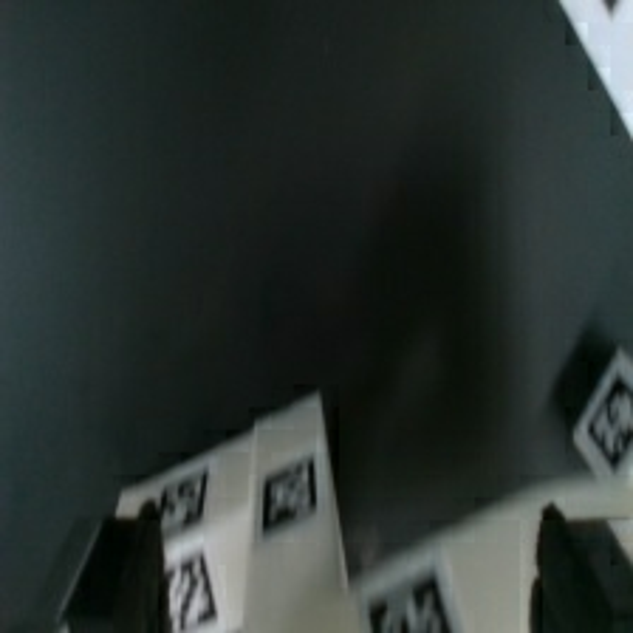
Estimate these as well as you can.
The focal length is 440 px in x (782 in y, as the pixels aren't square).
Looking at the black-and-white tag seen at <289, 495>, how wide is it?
2.1 centimeters
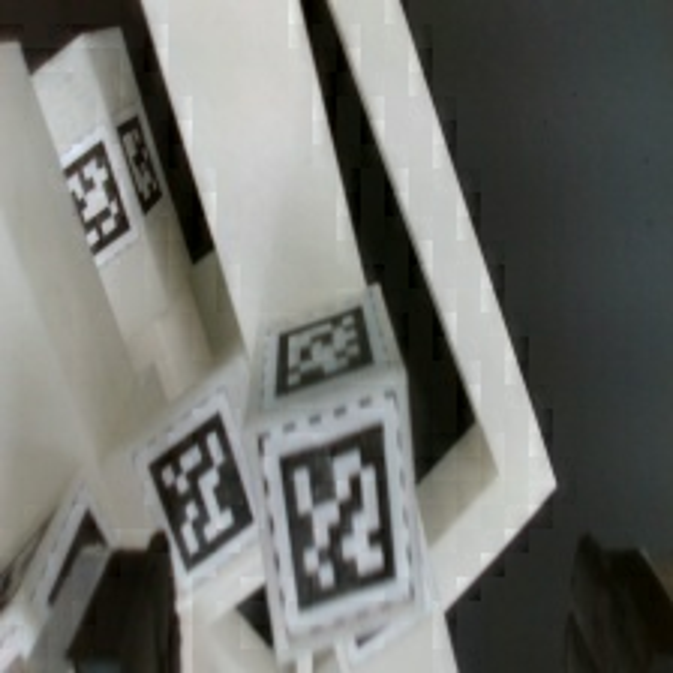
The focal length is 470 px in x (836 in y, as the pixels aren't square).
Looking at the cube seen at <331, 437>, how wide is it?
3.1 centimeters
